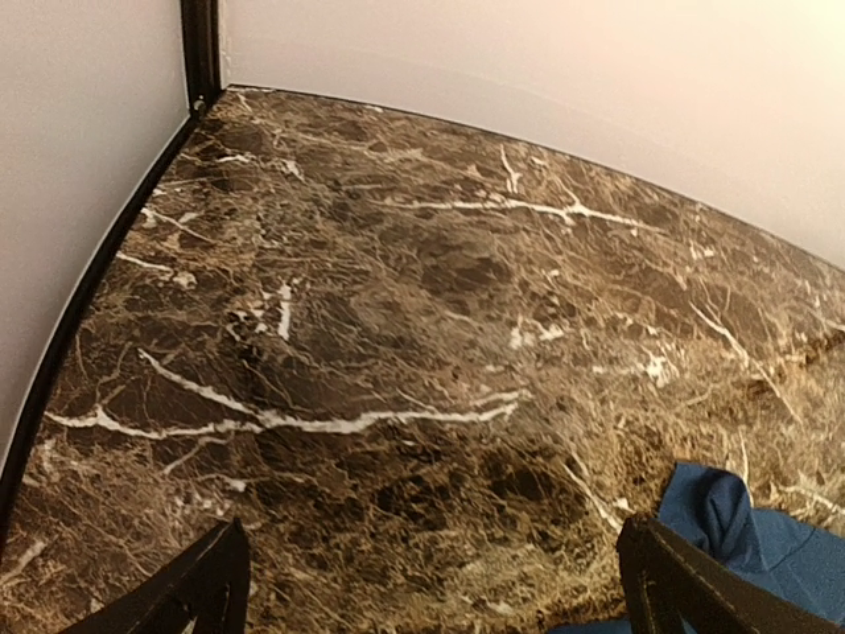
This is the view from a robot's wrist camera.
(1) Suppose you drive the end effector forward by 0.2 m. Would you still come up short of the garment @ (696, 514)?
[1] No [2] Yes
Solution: [1] No
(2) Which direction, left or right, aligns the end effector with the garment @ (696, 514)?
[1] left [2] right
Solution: [2] right
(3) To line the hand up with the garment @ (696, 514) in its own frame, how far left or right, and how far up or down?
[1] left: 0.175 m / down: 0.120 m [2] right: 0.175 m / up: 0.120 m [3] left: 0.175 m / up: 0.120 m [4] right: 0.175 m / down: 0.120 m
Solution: [4] right: 0.175 m / down: 0.120 m
